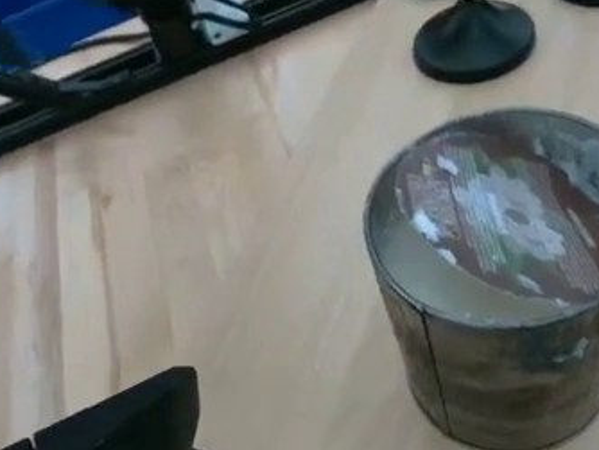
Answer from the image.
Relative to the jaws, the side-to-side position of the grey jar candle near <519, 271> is 3.1 centimetres right.
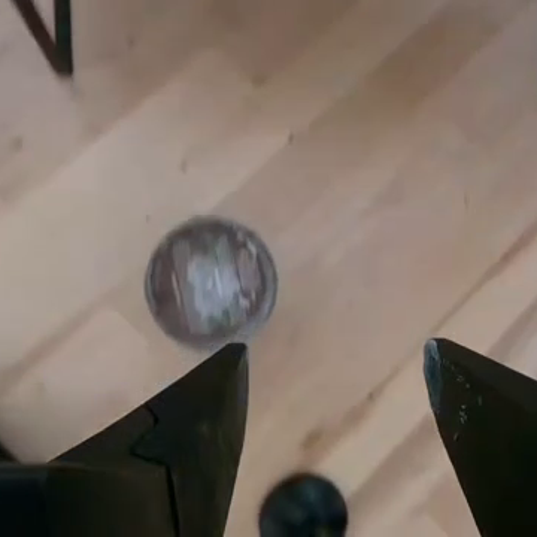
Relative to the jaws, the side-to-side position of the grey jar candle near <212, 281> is 5.5 centimetres left.
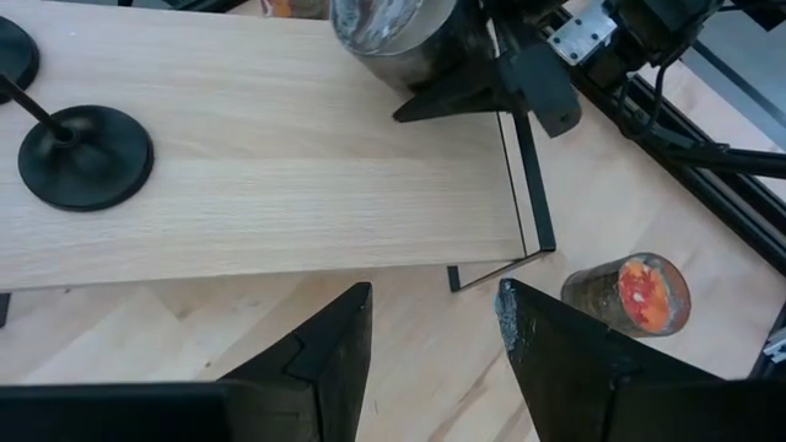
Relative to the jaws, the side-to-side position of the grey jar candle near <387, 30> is 1.6 centimetres left.
